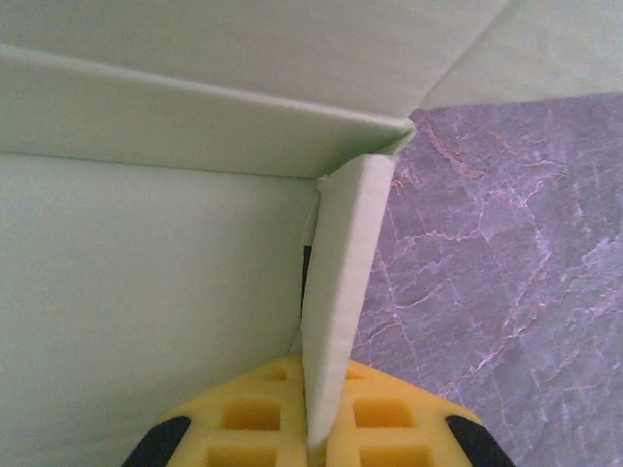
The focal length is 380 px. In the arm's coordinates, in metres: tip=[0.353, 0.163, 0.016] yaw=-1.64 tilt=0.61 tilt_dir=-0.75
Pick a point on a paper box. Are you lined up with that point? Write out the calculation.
Paper box: pixel (235, 128)
Where the gripper would land if lowered vertically: (311, 368)
Offset right in the image ≈ -0.025 m
Offset up in the image ≈ 0.052 m
Image right, in the arm's axes = (cos(yaw), sin(yaw)) = (cos(-1.64), sin(-1.64)) = (-0.069, -0.998)
Image up, in the arm's axes = (-sin(yaw), cos(yaw)) = (0.998, -0.069)
Move = offset right × image right + offset up × image up = -0.025 × (-0.069, -0.998) + 0.052 × (0.998, -0.069) = (0.054, 0.021) m
Goal = tip + move = (0.353, 0.163) + (0.054, 0.021) = (0.407, 0.184) m
Length of the move = √(0.054² + 0.021²) = 0.058 m
Lined up (within 0.02 m)? 0.058 ≥ 0.02, so no
